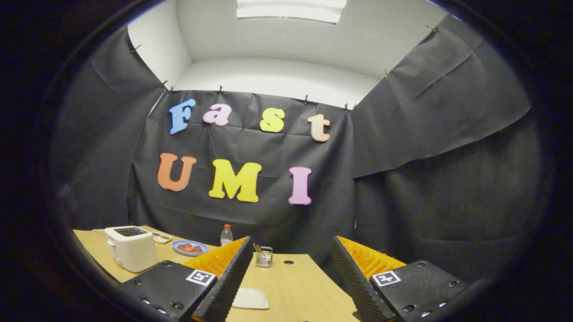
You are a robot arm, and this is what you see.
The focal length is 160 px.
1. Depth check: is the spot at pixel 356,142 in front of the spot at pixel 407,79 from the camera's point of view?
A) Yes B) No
B
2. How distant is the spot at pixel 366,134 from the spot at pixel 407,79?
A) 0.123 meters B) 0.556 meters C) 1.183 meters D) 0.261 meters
B
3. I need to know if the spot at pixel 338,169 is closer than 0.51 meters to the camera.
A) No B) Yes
A
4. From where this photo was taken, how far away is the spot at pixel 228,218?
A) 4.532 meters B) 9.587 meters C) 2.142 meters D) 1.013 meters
D
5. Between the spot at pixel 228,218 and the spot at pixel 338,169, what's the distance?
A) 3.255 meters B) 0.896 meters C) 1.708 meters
B
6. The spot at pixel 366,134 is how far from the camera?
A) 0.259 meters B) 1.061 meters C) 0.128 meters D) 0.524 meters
B
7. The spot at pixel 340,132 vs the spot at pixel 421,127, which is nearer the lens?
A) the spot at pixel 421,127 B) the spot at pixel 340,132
A
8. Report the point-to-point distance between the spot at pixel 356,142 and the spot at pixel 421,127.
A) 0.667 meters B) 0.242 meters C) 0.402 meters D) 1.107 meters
A
